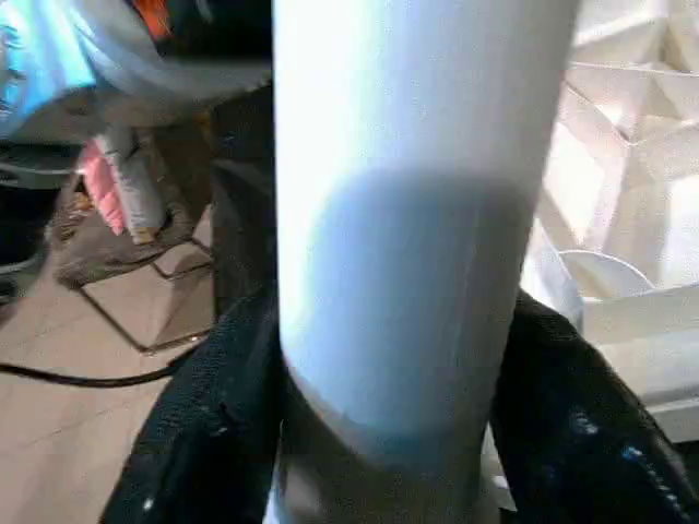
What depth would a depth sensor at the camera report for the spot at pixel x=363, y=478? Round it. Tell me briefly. 7 centimeters from the camera.
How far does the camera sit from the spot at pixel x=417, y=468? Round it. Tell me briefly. 7 centimeters from the camera.
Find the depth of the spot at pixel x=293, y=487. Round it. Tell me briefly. Around 8 centimeters.
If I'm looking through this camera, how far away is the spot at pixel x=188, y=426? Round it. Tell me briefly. Approximately 6 centimeters.
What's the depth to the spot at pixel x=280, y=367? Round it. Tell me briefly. 8 centimeters from the camera.
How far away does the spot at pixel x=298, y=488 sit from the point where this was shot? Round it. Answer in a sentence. The spot at pixel x=298, y=488 sits about 8 centimeters away.
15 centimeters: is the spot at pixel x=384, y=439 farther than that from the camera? Nope.
